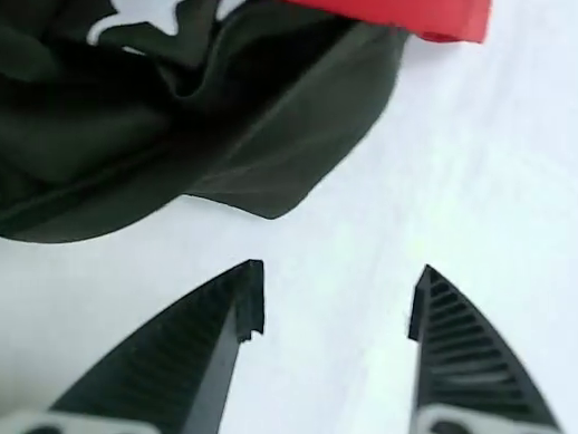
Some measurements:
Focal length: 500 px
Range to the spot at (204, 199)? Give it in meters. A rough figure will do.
0.20 m.
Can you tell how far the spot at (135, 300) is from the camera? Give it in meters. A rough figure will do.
0.21 m.
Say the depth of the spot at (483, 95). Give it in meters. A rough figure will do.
0.20 m.
